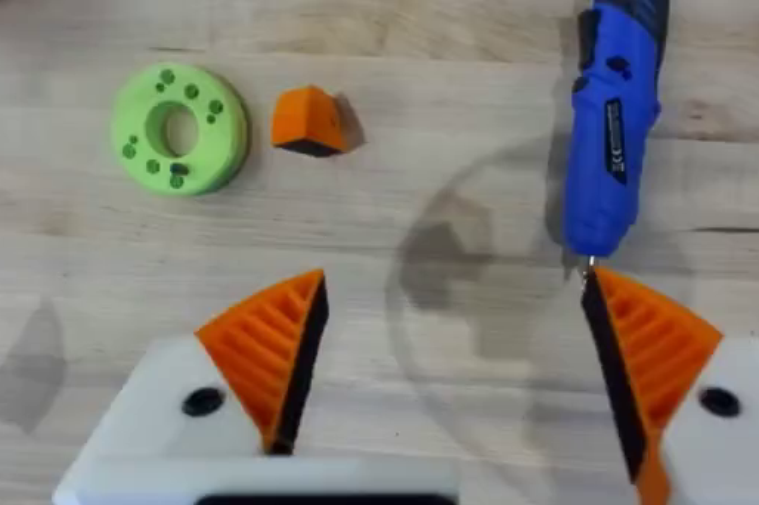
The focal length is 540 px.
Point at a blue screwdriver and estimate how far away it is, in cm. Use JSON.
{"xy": [623, 24], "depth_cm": 32.0}
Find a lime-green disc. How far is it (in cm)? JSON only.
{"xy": [173, 86], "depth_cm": 35.9}
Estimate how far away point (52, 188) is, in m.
0.395
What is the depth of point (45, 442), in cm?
41.8
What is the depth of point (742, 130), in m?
0.357
